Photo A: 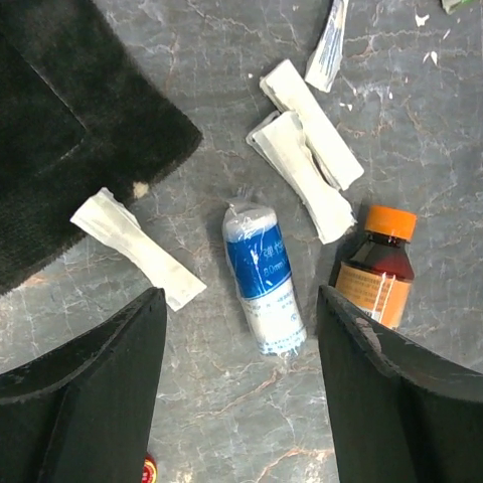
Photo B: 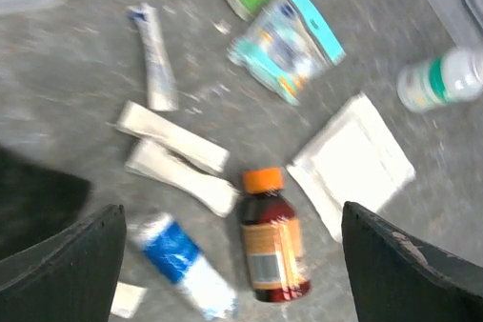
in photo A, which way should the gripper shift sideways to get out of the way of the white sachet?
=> right
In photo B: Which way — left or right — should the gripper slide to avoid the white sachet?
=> left
